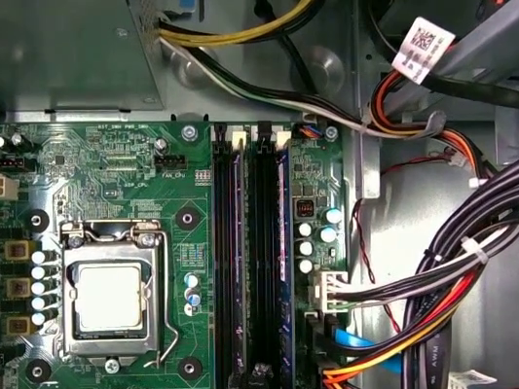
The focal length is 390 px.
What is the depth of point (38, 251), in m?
0.184
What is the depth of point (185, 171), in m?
0.195
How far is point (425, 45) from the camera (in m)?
0.125
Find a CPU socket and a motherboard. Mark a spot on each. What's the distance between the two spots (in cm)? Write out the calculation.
CPU socket: at (113, 297), depth ≈ 18.7 cm
Motherboard: at (109, 194), depth ≈ 19.3 cm
Offset across the image ≈ 5.0 cm
Depth offset = 19.3 - 18.7 = 0.6 cm
Total distance = √(offset across the image² + depth offset²) = √(5.0² + 0.6²) = 5.0 cm
